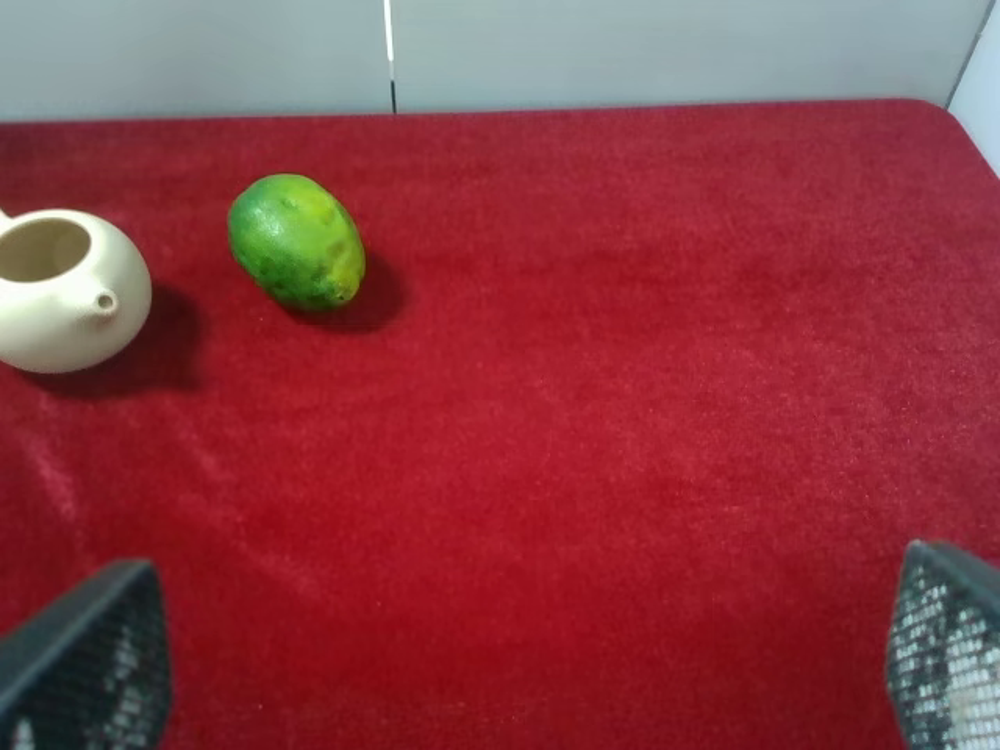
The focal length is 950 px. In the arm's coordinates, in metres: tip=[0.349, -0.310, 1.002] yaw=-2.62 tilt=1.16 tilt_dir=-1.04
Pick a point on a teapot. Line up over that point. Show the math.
Teapot: at (63, 291)
Spot straight below the gripper: below the image
Offset right in the image ≈ -0.203 m
Offset up in the image ≈ 0.284 m
Image right, in the arm's axes = (cos(yaw), sin(yaw)) = (cos(-2.62), sin(-2.62)) = (-0.867, -0.498)
Image up, in the arm's axes = (-sin(yaw), cos(yaw)) = (0.498, -0.867)
Move = offset right × image right + offset up × image up = -0.203 × (-0.867, -0.498) + 0.284 × (0.498, -0.867) = (0.317, -0.145) m
Target = tip + move = (0.349, -0.310) + (0.317, -0.145) = (0.666, -0.455) m
Distance to move = √(0.317² + (-0.145)²) = 0.349 m
Lined up before moving (within 0.02 m)? 0.349 ≥ 0.02, so no
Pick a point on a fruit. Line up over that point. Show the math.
Fruit: at (294, 241)
Spot straight below the gripper: below the image
Offset right in the image ≈ -0.104 m
Offset up in the image ≈ 0.332 m
Image right, in the arm's axes = (cos(yaw), sin(yaw)) = (cos(-2.62), sin(-2.62)) = (-0.867, -0.498)
Image up, in the arm's axes = (-sin(yaw), cos(yaw)) = (0.498, -0.867)
Move = offset right × image right + offset up × image up = -0.104 × (-0.867, -0.498) + 0.332 × (0.498, -0.867) = (0.256, -0.236) m
Target = tip + move = (0.349, -0.310) + (0.256, -0.236) = (0.605, -0.546) m
Distance to move = √(0.256² + (-0.236)²) = 0.348 m
Lined up before moving (within 0.02 m)? 0.348 ≥ 0.02, so no
